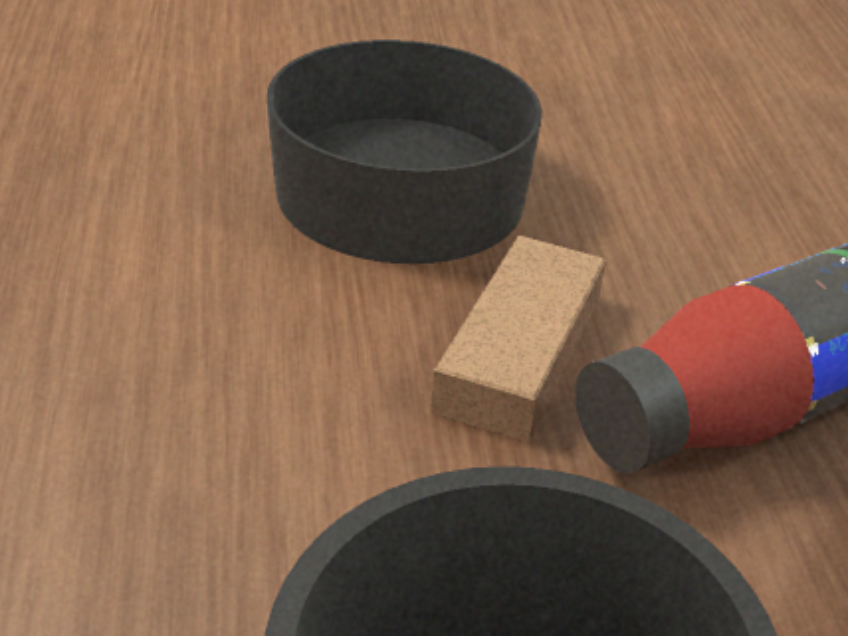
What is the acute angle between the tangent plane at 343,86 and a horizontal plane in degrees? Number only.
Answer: 87
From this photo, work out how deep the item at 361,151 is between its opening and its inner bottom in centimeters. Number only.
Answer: 2.9
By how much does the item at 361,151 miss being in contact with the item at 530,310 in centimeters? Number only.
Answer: 1.6
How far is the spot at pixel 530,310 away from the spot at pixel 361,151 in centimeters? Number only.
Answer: 11.5
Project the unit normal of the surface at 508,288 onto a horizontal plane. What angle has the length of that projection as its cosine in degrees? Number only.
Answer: 90
